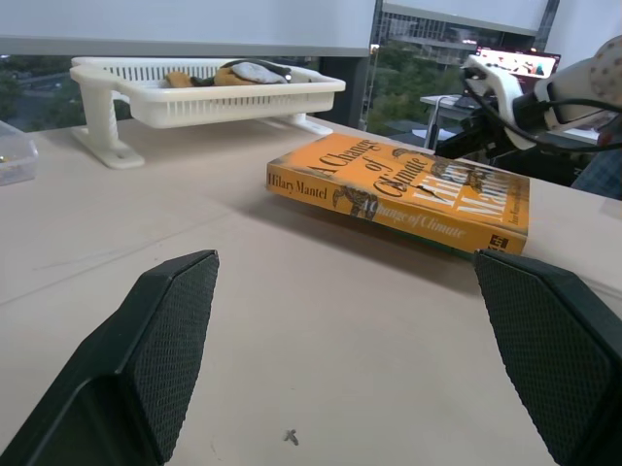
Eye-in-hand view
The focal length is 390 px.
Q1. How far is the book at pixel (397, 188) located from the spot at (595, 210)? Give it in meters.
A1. roughly 0.36 m

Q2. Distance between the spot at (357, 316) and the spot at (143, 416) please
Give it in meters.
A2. roughly 0.23 m

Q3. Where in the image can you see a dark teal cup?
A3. No dark teal cup in view, so I can't say.

